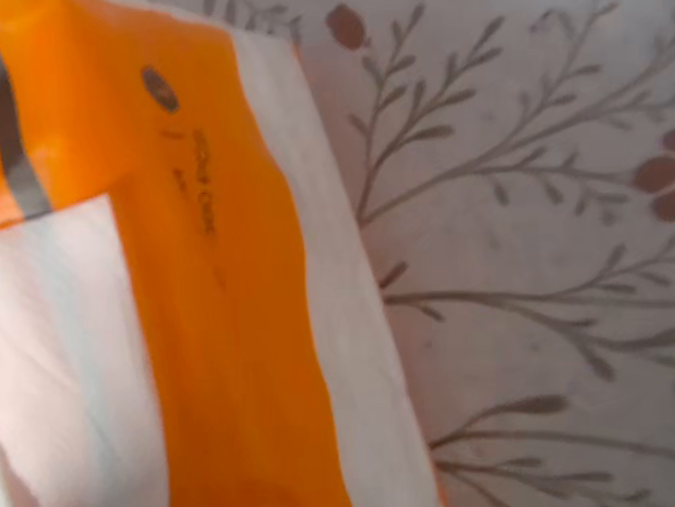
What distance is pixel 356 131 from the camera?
0.135m

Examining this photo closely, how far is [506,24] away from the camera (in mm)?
123

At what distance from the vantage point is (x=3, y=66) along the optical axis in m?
0.091

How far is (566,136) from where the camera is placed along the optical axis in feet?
0.394

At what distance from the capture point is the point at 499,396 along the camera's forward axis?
12.6 centimetres

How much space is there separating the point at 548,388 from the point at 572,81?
1.88 inches

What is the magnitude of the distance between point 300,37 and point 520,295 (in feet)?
0.210

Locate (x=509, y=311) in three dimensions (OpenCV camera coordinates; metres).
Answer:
(0.028, 0.009, 0.125)

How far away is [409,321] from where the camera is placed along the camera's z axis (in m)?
0.132

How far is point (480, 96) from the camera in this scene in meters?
0.125

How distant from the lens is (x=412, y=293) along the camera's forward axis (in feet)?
0.431

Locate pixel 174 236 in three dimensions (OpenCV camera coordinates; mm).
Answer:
(-23, -2, 92)

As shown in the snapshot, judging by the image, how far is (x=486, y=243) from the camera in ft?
0.413

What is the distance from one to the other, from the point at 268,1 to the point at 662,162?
0.079 meters

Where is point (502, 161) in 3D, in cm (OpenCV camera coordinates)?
(2.7, -1.5, 12.4)

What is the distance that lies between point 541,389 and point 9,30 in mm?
102
